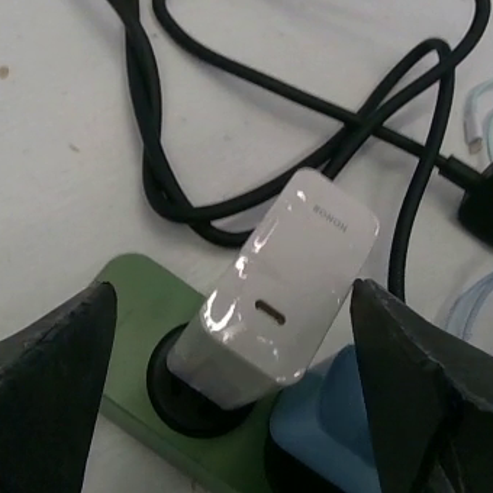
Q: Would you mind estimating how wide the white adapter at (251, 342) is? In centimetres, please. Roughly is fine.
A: 3
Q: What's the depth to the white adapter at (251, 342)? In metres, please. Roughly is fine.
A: 0.13
